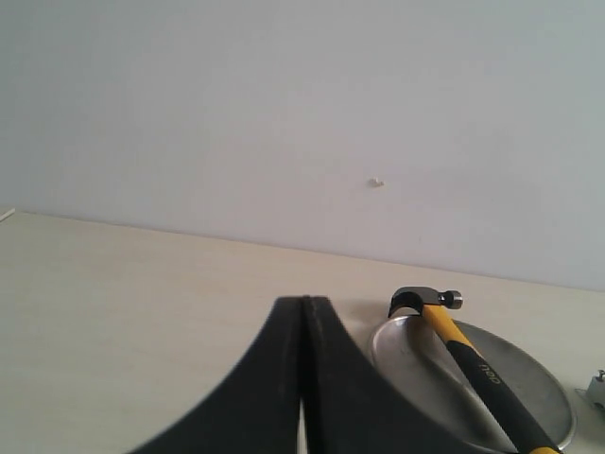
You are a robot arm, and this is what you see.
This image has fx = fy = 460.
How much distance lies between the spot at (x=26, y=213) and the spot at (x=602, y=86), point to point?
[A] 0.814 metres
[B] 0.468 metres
[A]
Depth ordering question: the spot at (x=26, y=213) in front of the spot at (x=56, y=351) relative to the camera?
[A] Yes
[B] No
[B]
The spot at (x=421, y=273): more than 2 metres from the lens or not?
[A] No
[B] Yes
[A]
